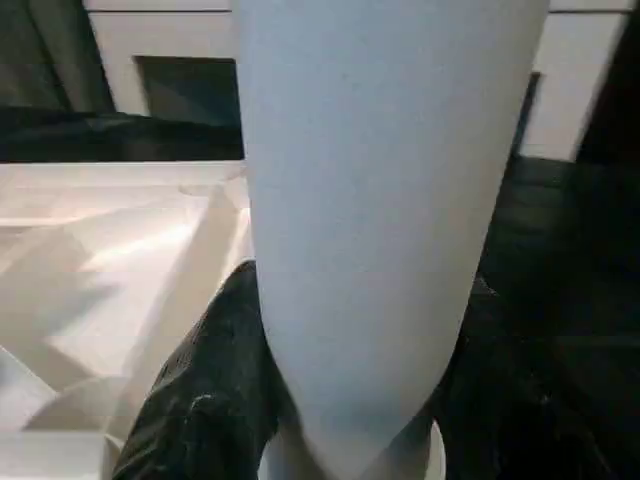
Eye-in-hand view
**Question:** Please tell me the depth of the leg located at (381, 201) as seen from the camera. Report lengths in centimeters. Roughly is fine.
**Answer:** 5 centimeters

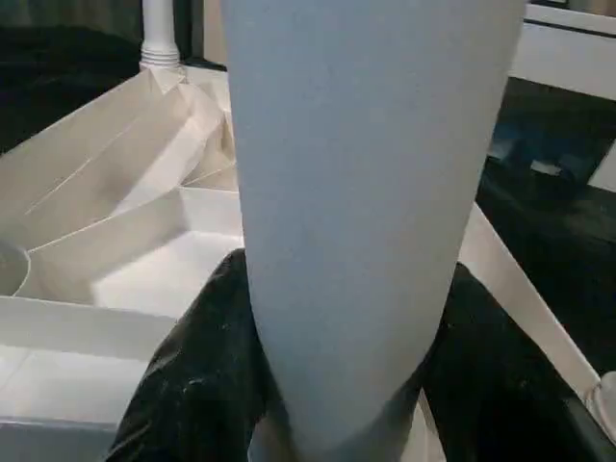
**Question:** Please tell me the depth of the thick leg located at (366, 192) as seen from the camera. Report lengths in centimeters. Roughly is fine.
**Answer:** 5 centimeters

